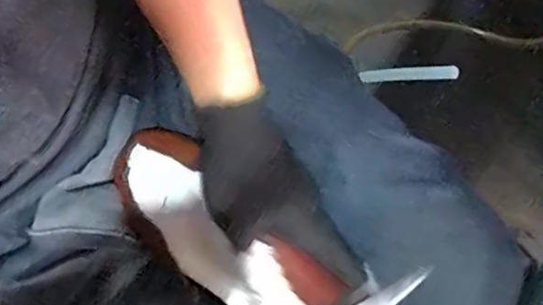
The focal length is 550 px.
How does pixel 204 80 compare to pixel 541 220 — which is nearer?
pixel 204 80

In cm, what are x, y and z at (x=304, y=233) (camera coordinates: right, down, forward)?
(2.2, 5.4, 37.5)

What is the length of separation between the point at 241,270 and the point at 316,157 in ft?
0.306

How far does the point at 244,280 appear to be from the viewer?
36.6cm

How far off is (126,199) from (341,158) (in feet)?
0.555

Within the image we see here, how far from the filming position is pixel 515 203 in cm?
40.0

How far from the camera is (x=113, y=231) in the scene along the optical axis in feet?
1.378

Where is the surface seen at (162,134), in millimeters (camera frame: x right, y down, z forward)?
(-84, -15, 436)

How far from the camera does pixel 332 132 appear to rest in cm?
40.7

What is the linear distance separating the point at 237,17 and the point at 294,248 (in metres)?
0.155

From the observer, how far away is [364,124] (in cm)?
42.1

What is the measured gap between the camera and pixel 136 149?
44.1 cm

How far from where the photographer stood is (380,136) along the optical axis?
420 mm

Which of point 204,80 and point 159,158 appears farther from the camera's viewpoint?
point 159,158

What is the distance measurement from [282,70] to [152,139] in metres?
0.116

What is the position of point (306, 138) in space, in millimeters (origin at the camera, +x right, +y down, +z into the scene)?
(25, -10, 395)

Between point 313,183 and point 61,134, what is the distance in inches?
7.18

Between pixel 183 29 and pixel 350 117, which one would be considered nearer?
pixel 183 29

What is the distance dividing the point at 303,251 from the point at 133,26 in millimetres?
205

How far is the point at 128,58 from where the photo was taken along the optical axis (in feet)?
1.364

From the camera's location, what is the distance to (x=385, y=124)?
1.406ft
